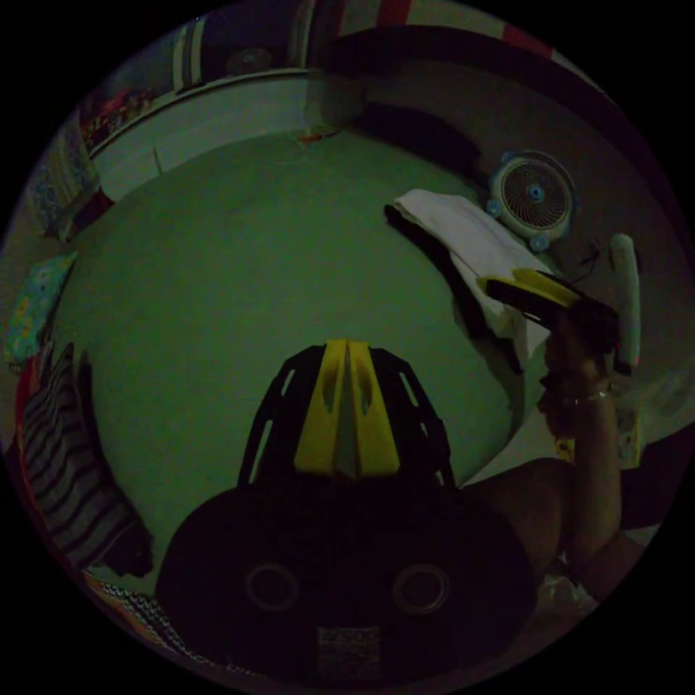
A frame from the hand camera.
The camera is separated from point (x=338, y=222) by 50 cm.
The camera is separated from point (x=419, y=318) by 41 cm.
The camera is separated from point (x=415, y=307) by 42 cm.
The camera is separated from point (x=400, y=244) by 49 cm.
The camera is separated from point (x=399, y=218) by 51 cm.
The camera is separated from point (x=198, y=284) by 40 cm.
